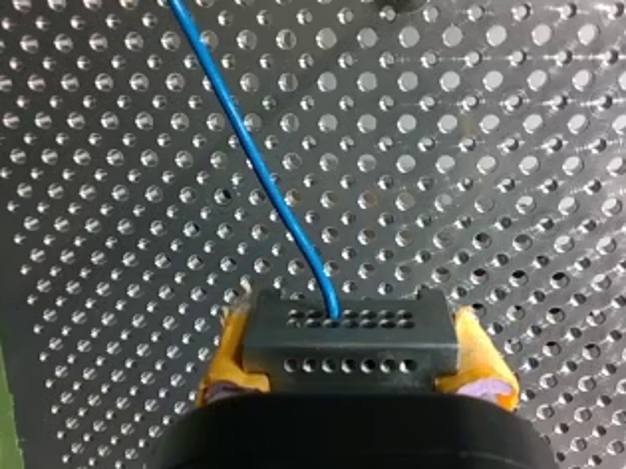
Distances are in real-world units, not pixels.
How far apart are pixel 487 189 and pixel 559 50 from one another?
0.07m

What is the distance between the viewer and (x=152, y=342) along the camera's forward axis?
0.37 m

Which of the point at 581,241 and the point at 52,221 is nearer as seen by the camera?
the point at 581,241

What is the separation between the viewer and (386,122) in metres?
0.30

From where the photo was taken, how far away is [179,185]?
335 millimetres

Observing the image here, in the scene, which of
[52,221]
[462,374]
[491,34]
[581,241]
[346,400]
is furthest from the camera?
[52,221]

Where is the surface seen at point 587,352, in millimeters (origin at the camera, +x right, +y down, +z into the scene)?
(148, 64, 316)

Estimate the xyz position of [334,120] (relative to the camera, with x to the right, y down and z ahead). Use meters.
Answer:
(0.011, -0.058, 0.305)

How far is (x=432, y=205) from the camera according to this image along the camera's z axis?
307 millimetres

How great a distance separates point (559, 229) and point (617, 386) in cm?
9.6

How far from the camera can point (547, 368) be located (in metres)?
0.32

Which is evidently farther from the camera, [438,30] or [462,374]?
[438,30]

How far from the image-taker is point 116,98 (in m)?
0.33

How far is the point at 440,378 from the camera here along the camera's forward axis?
111 millimetres

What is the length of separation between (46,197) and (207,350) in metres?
0.13

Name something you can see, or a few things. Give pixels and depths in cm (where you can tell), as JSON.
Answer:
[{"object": "black connector", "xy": [350, 338], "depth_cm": 11.2}, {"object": "thin blue cable", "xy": [255, 159]}]

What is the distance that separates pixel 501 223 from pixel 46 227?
260mm

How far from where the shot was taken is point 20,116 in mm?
342
